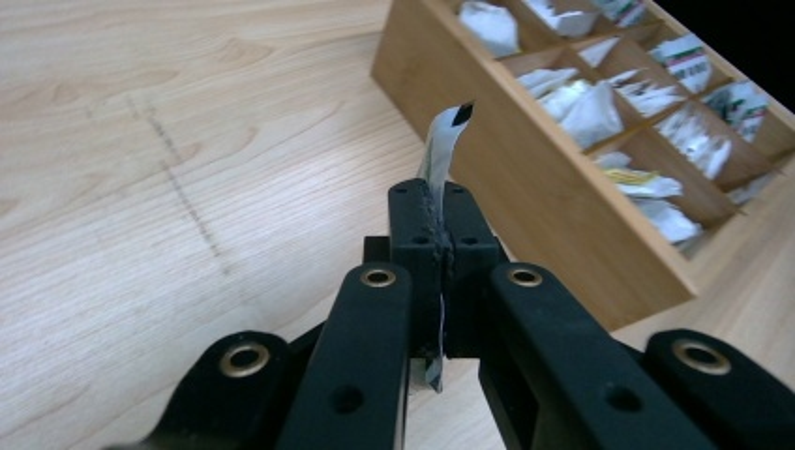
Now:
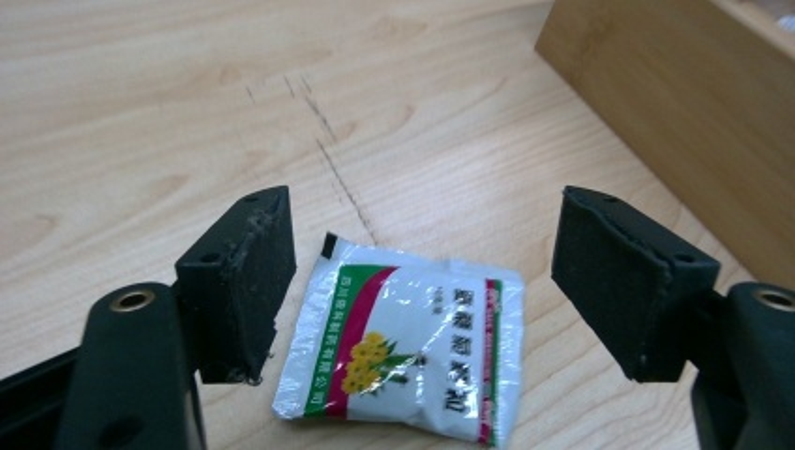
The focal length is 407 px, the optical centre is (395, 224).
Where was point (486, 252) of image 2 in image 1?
[315, 256]
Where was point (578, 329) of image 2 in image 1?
hidden
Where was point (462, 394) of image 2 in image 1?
hidden
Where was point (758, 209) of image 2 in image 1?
[516, 213]
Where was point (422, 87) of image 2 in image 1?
[266, 109]
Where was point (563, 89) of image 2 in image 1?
[392, 112]
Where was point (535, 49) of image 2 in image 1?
[371, 75]
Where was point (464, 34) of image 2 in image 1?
[308, 59]
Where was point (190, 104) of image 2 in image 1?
[18, 124]
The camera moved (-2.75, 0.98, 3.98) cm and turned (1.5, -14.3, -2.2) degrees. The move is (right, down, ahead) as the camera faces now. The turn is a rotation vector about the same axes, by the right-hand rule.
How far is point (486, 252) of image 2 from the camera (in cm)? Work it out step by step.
Same point in image 1: (315, 256)
Lens distortion: small
Corrected for the turn = (315, 256) rotated by (-1.5, 14.3, 2.2) degrees = (416, 265)
Parallax in x = 416 - 486 = -70 px
Pixels from centre = 416 - 395 = 21 px
Depth = (focal length * move right - pixels from centre * move ahead) / parallax = (407 * (-2.75) - 21 * 3.98) / (-70) = (-1119.25 - 83.58) / (-70) = -1202.83 / (-70) = 17.2 cm
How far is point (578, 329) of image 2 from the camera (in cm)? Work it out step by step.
Same point in image 1: hidden, so can't triangulate
Estimated depth ~ 15.8 cm
